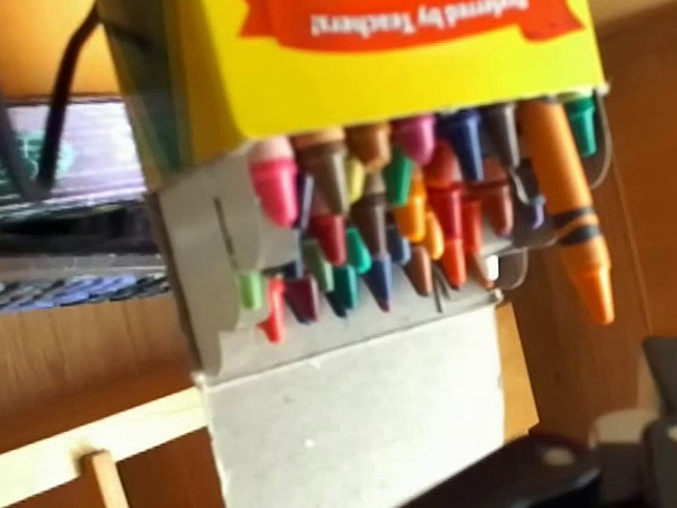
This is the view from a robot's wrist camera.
<question>Quick one: how much further out is pixel <468, 382> than pixel <283, 57>? Reply in plain English.</question>
<answer>It's 7.7 cm farther away.</answer>
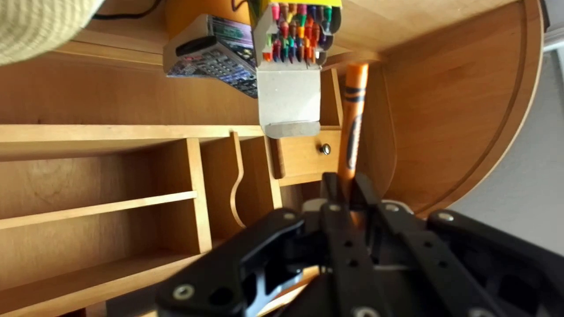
<question>Quick one: how much further out is pixel <394, 147> than pixel <21, 152>? Reply in plain English.</question>
<answer>It's 31.3 cm farther away.</answer>
